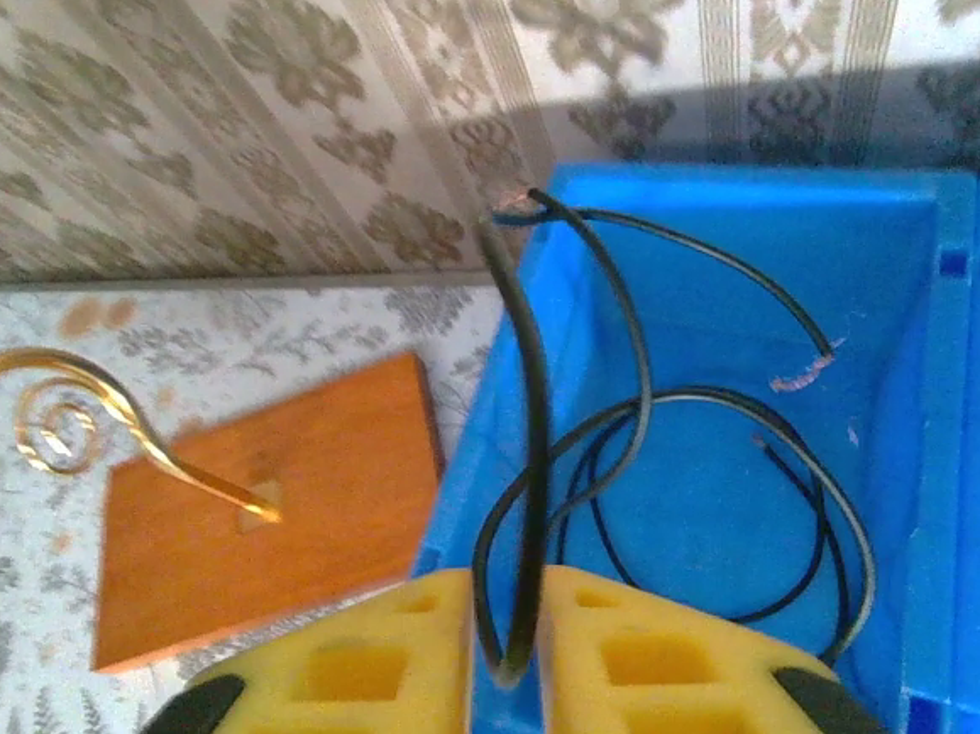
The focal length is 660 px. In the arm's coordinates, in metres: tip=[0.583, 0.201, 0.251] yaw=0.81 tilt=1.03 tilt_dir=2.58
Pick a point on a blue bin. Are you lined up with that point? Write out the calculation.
Blue bin: pixel (870, 247)
Where the gripper would land if it went straight down: (670, 698)
Gap right in the picture ~ 0.103 m
Gap up in the picture ~ 0.141 m
Picture right, in the arm's axes = (cos(yaw), sin(yaw)) = (cos(0.81), sin(0.81)) = (0.689, 0.724)
Picture up, in the arm's axes = (-sin(yaw), cos(yaw)) = (-0.724, 0.689)
Move = gap right * picture right + gap up * picture up = 0.103 * (0.689, 0.724) + 0.141 * (-0.724, 0.689) = (-0.031, 0.172) m
Goal = tip + move = (0.583, 0.201) + (-0.031, 0.172) = (0.552, 0.373) m
Length of the move = sqrt((-0.031)**2 + 0.172**2) = 0.175 m
Lined up (within 0.02 m)? 0.175 >= 0.02, so no
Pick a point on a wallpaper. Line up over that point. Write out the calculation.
Wallpaper: pixel (190, 110)
Where the gripper would land if it went straight down: (670, 698)
Gap right in the picture ~ -0.199 m
Gap up in the picture ~ 0.279 m
Picture right, in the arm's axes = (cos(yaw), sin(yaw)) = (cos(0.81), sin(0.81)) = (0.689, 0.724)
Picture up, in the arm's axes = (-sin(yaw), cos(yaw)) = (-0.724, 0.689)
Move = gap right * picture right + gap up * picture up = -0.199 * (0.689, 0.724) + 0.279 * (-0.724, 0.689) = (-0.339, 0.048) m
Goal = tip + move = (0.583, 0.201) + (-0.339, 0.048) = (0.244, 0.249) m
Length of the move = sqrt((-0.339)**2 + 0.048**2) = 0.342 m
Already lined up (within 0.02 m)? 0.342 >= 0.02, so no
